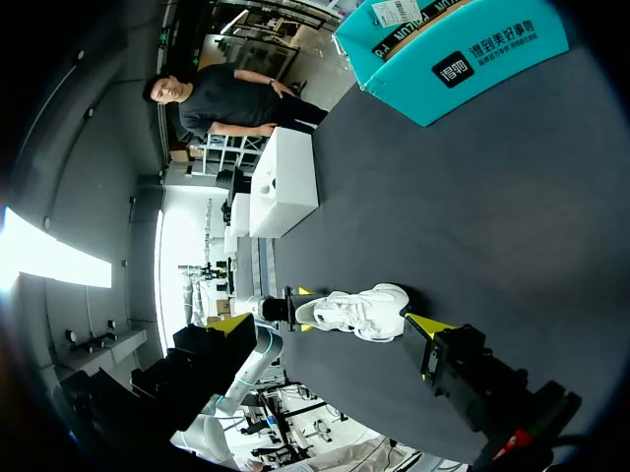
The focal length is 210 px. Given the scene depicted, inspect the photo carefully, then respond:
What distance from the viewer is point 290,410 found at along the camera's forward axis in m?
3.078

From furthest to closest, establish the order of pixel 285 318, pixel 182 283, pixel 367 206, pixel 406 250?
1. pixel 182 283
2. pixel 285 318
3. pixel 367 206
4. pixel 406 250

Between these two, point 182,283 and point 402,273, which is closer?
point 402,273

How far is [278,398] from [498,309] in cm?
512.6

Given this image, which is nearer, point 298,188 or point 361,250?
point 361,250

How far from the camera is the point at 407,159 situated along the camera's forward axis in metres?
0.356

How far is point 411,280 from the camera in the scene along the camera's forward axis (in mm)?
348

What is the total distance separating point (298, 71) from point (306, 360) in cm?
471.8

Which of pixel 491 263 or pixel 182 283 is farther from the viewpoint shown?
pixel 182 283

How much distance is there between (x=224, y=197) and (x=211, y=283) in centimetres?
211.8

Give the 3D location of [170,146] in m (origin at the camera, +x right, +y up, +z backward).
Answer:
(-3.577, 2.161, -3.243)

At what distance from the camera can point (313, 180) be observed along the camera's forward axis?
2.136ft

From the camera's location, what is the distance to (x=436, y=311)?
29.9 cm

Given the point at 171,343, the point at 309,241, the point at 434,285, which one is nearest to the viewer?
the point at 434,285

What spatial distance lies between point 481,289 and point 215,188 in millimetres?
5380

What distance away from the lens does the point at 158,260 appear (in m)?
3.493

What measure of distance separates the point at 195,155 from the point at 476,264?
16.890 feet

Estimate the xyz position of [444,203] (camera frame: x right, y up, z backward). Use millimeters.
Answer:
(185, 63, -295)

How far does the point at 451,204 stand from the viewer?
0.929 ft

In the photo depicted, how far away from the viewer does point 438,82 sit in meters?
0.204

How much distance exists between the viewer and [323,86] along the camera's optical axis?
7.504 feet

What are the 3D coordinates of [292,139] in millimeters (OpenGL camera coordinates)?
(-129, 357, -647)

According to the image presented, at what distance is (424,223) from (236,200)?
5.028 ft
